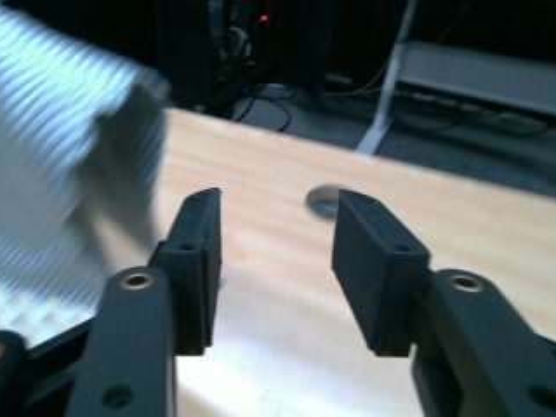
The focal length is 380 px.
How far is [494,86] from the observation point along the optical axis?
1.310 metres

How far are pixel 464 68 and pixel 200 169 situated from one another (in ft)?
4.144

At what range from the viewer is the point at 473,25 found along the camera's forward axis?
149.4cm

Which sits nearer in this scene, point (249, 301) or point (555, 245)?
point (249, 301)

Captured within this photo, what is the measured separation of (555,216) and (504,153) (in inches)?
53.39

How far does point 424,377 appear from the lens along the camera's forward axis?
72 mm

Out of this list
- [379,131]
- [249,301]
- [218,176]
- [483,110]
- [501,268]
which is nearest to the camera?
[249,301]

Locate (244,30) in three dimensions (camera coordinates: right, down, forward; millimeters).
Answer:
(-154, -799, 1680)

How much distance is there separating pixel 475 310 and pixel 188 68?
1564 millimetres

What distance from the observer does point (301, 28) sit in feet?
5.118

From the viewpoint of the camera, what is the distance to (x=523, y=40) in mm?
1487

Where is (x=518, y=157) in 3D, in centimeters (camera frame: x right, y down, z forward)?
(90.4, -19.4, 149.4)

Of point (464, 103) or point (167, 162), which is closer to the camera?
point (167, 162)

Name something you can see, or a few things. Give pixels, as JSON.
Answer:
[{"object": "cloth", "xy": [11, 141]}]

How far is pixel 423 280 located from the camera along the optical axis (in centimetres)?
8.0

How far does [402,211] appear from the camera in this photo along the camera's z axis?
32.7 centimetres

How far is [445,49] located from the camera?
1.315m

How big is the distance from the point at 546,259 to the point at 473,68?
1.216m
